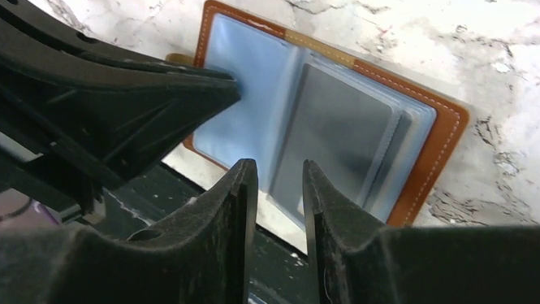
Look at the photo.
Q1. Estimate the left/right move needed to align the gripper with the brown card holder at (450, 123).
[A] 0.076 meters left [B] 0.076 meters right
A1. B

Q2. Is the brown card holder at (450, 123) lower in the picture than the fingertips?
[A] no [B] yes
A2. A

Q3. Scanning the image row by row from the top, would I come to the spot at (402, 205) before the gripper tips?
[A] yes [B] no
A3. B

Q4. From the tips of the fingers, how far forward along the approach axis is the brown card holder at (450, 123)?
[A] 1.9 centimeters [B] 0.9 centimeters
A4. A

